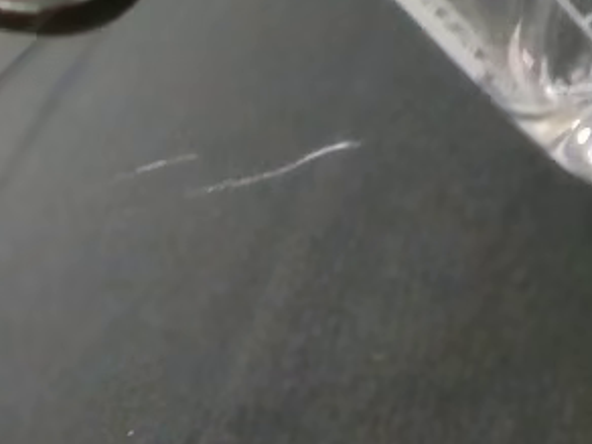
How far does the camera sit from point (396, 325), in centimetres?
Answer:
That's 17.7 centimetres.
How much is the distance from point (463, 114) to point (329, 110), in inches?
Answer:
It's about 2.1 inches.
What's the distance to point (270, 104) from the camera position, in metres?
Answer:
About 0.289 metres.
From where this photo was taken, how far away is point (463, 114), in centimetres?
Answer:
I'd say 20.7 centimetres.
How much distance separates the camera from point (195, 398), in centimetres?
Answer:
Looks like 21.3 centimetres.
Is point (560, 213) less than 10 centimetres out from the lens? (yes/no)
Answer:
no
